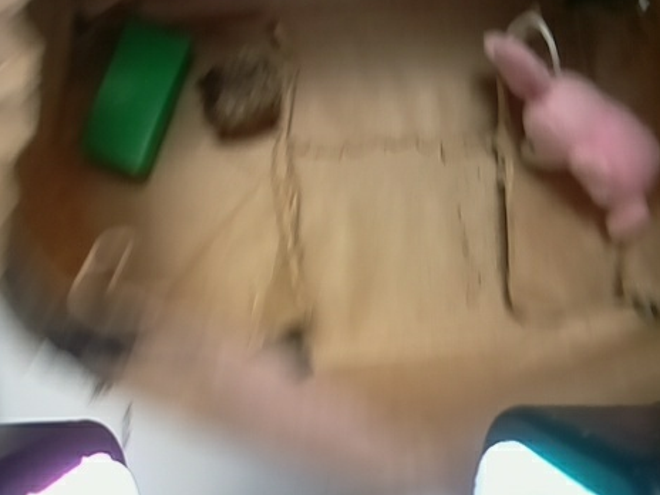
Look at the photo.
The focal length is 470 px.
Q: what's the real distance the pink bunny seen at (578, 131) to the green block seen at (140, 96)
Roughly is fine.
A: ~20 centimeters
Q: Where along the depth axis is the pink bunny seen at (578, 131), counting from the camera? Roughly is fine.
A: I'd say 21 centimeters.
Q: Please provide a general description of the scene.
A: The camera looks down on a tan, creased surface that resembles cardboard, with several small items resting on it and a pale area below. Parts of the gripper are visible at the bottom corners, lit with purple and cyan tones. Much of the image is blurred, particularly towards the lower portion.
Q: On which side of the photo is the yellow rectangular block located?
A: The rectangular block is green rather than yellow, and it is on the left side of the photo.
